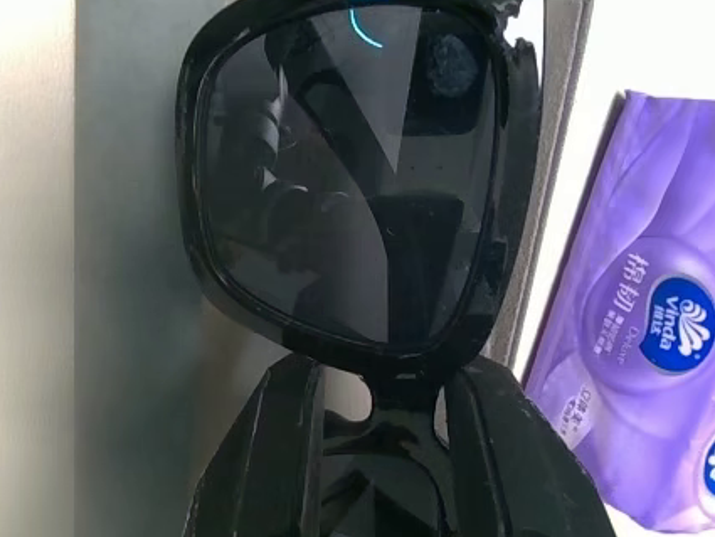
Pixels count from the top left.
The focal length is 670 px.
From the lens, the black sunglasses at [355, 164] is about 10 cm away.
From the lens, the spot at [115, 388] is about 13 cm away.
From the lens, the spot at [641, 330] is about 19 cm away.
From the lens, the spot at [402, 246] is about 10 cm away.
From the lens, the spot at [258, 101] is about 10 cm away.
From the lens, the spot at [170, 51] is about 12 cm away.
